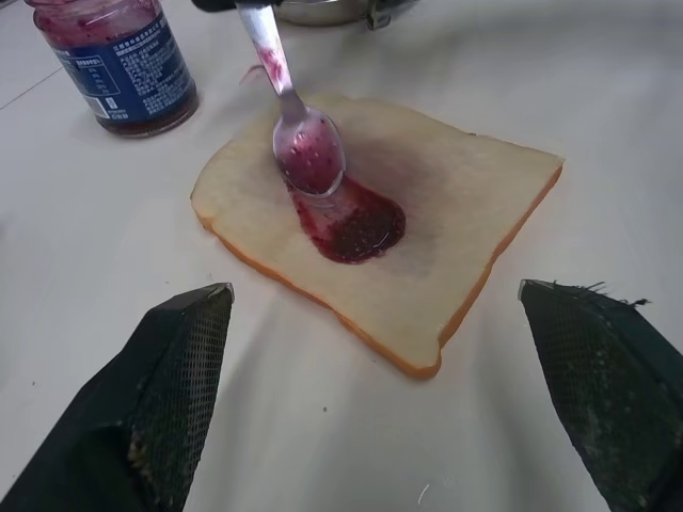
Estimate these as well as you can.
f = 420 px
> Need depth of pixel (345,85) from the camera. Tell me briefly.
Maybe 24cm.
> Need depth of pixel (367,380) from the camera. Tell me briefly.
Maybe 13cm.
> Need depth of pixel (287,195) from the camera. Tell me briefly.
Maybe 17cm.
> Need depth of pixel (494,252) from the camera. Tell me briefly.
Maybe 15cm.
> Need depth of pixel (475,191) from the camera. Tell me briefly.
Maybe 16cm.
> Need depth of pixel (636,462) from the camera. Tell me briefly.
Maybe 6cm.
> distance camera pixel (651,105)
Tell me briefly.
I'd say 19cm.
